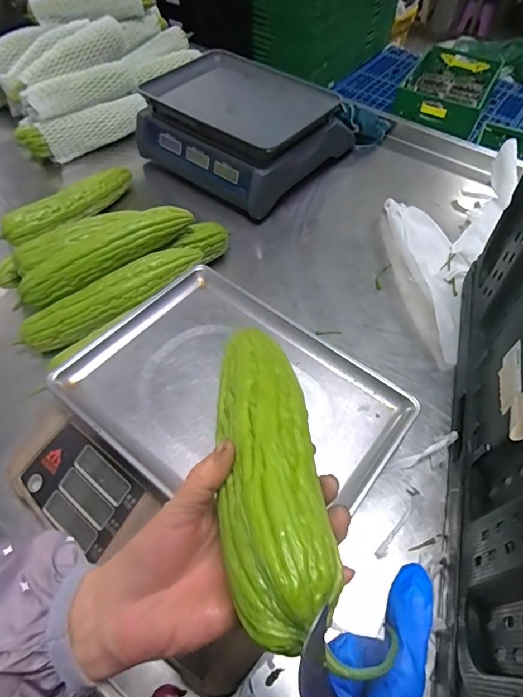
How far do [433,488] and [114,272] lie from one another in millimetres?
521

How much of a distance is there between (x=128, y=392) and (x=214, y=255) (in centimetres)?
32.1

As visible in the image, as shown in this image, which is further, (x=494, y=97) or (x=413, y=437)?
(x=494, y=97)

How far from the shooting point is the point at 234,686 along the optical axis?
394mm

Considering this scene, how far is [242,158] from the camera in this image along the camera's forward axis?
0.75 meters

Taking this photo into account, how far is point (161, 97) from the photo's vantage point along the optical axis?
2.740 ft

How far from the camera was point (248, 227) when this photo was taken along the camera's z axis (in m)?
0.81

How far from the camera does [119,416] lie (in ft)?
1.51

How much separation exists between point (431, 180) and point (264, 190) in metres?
0.39

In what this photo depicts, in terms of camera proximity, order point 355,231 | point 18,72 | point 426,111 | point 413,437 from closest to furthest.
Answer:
point 413,437 < point 355,231 < point 18,72 < point 426,111

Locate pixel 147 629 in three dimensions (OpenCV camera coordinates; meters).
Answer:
(-0.057, 0.141, 0.223)

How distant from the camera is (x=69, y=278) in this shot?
2.002ft

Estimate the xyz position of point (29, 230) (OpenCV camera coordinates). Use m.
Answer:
(-0.383, -0.195, 0.736)

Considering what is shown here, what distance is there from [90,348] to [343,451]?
30.6 cm

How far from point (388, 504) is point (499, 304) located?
0.28 m

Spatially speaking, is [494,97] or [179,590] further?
[494,97]

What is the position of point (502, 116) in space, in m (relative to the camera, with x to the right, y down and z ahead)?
(1.211, -1.163, 2.123)

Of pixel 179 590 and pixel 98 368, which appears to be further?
pixel 98 368

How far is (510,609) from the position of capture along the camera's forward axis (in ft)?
1.12

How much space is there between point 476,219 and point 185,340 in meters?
0.59

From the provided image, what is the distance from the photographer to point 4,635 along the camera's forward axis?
0.730 ft

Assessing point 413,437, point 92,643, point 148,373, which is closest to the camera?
point 92,643

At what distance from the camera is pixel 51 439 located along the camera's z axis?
50.1 cm
